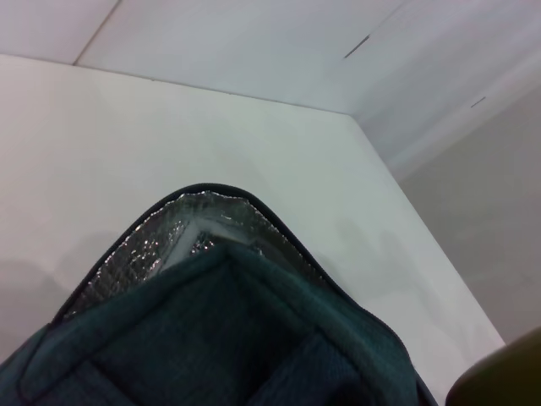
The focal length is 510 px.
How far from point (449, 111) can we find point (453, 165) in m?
0.459

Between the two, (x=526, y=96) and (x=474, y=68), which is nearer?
(x=474, y=68)

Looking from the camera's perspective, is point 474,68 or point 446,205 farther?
point 446,205

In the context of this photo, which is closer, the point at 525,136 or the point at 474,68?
the point at 474,68

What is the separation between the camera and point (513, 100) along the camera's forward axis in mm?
1499

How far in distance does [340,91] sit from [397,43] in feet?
0.365

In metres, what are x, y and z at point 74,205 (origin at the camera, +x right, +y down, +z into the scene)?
(-0.140, 0.000, 0.380)

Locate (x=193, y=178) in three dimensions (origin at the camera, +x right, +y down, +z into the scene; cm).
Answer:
(-7.0, -2.6, 50.3)

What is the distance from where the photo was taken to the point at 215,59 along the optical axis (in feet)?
1.855

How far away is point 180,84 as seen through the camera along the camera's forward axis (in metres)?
0.579

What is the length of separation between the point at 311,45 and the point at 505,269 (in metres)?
1.285

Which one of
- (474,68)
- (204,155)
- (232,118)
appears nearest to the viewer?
(204,155)

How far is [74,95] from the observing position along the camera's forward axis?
1.470 feet

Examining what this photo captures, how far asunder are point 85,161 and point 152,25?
146 millimetres

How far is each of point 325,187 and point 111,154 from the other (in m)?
0.344

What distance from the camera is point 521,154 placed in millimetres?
1570

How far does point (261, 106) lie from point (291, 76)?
0.184 ft

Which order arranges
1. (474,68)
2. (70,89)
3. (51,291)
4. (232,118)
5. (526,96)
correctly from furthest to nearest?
1. (526,96)
2. (474,68)
3. (232,118)
4. (70,89)
5. (51,291)

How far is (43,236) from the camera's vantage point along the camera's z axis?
34.6 centimetres

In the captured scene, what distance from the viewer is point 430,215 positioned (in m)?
1.723

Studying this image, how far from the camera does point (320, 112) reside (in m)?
0.847

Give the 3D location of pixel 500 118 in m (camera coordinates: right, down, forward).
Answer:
(0.712, -0.263, 1.580)

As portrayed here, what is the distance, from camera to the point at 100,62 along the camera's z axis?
48.1 centimetres
